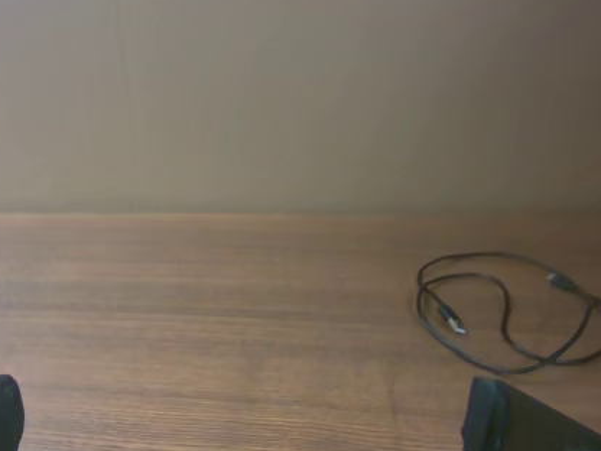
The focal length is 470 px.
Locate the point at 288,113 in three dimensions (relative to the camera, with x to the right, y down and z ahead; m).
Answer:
(-0.017, -0.139, 0.587)

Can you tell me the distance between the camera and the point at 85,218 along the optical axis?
612mm

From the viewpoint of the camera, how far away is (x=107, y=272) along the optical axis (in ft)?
1.604

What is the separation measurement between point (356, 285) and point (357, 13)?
306 millimetres

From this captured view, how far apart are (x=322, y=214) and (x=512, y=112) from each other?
0.845 feet

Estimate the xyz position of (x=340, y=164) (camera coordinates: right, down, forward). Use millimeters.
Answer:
(50, -79, 616)

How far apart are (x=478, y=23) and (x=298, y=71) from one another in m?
0.206

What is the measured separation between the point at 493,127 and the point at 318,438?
1.466 feet

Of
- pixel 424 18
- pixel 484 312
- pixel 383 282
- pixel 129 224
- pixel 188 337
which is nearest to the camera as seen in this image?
pixel 188 337

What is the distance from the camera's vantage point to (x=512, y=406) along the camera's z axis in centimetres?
8.6

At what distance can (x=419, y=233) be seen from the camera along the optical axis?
58.1 cm

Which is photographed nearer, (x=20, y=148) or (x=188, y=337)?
(x=188, y=337)

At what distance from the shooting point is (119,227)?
590mm

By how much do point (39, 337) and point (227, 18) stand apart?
0.397 m

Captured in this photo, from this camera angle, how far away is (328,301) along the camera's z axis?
0.448m

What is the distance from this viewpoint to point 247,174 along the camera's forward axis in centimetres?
62.1

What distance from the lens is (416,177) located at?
2.053ft

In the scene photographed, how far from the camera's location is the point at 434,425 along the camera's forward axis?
1.051ft

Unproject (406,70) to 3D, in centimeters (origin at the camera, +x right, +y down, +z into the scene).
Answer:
(12.3, -18.2, 56.6)

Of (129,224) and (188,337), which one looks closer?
(188,337)

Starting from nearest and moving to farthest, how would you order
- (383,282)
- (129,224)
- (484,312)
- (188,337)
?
1. (188,337)
2. (484,312)
3. (383,282)
4. (129,224)

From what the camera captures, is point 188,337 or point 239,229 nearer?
point 188,337

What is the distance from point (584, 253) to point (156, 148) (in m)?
0.517
